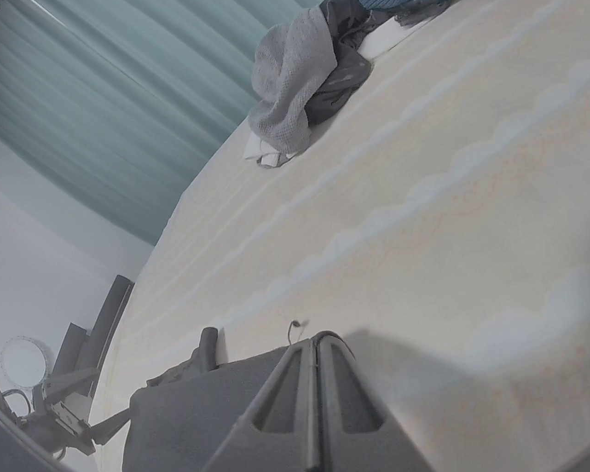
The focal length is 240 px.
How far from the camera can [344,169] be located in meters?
0.178

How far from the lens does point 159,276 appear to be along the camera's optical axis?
585mm

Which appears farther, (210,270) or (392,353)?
(210,270)

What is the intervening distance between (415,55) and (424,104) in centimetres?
10.1

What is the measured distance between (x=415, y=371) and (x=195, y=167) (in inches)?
75.23

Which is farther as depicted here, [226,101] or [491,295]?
[226,101]

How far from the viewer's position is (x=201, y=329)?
0.755ft

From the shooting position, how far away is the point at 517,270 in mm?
62

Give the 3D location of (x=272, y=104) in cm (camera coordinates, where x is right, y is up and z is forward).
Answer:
(-2.7, 14.9, 24.8)

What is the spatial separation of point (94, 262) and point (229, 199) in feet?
8.274

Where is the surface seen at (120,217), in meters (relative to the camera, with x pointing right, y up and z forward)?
(-1.800, 0.160, 2.153)

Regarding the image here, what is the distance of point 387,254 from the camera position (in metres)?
0.111

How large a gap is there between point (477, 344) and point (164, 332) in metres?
0.380

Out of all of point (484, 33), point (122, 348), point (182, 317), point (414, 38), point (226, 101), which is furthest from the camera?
point (226, 101)

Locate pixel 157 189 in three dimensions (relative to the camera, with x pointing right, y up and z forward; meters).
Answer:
(-1.188, 0.383, 1.870)

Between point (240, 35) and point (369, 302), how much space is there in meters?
1.511

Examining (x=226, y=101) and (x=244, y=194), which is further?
(x=226, y=101)

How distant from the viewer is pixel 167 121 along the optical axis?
142.8cm

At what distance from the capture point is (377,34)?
0.245 m

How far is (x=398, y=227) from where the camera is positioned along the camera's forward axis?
11.3 cm

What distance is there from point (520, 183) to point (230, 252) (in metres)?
0.261

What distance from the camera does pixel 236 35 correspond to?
104.5 centimetres

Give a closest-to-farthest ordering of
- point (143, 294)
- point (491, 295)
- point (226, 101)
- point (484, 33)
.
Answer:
point (491, 295) → point (484, 33) → point (143, 294) → point (226, 101)
